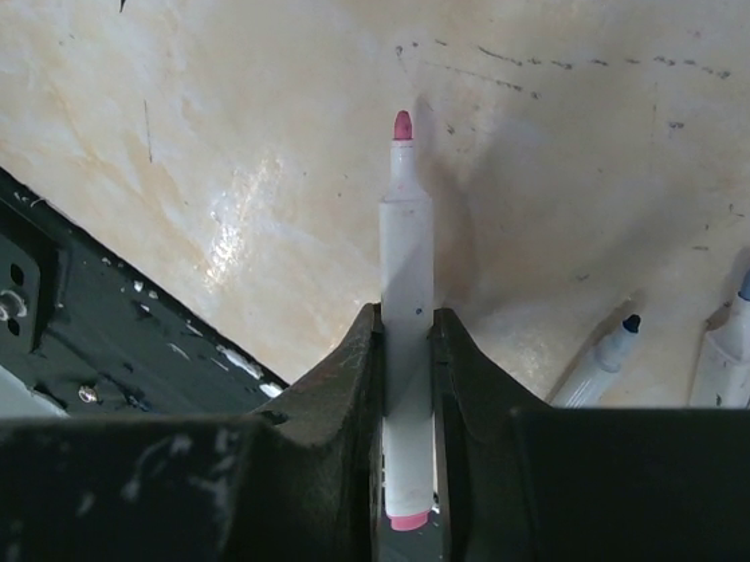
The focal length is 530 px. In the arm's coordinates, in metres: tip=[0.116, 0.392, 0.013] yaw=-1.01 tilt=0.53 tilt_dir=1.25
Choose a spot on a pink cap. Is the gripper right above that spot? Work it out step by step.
Pink cap: at (409, 522)
Going straight down, the gripper lands at: (416, 315)
Gap right in the image ~ 0.010 m
Gap up in the image ~ -0.045 m
Image right, in the arm's axes = (cos(yaw), sin(yaw)) = (cos(-1.01), sin(-1.01)) = (0.532, -0.847)
Image up, in the arm's axes = (-sin(yaw), cos(yaw)) = (0.847, 0.532)
Move = gap right * image right + gap up * image up = 0.010 * (0.532, -0.847) + (-0.045) * (0.847, 0.532) = (-0.033, -0.032) m
New position = tip + move = (0.116, 0.392) + (-0.033, -0.032) = (0.083, 0.360) m
Distance to move = sqrt((-0.033)**2 + (-0.032)**2) = 0.046 m
Lined up (within 0.02 m)? 0.046 >= 0.02, so no
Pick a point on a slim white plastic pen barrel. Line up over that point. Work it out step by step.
Slim white plastic pen barrel: at (407, 205)
Going straight down, the gripper lands at: (416, 315)
Gap right in the image ~ 0.002 m
Gap up in the image ~ 0.039 m
Image right, in the arm's axes = (cos(yaw), sin(yaw)) = (cos(-1.01), sin(-1.01)) = (0.532, -0.847)
Image up, in the arm's axes = (-sin(yaw), cos(yaw)) = (0.847, 0.532)
Move = gap right * image right + gap up * image up = 0.002 * (0.532, -0.847) + 0.039 * (0.847, 0.532) = (0.034, 0.019) m
New position = tip + move = (0.116, 0.392) + (0.034, 0.019) = (0.150, 0.411) m
Distance to move = sqrt(0.034**2 + 0.019**2) = 0.039 m
Already lined up (within 0.02 m)? 0.039 >= 0.02, so no
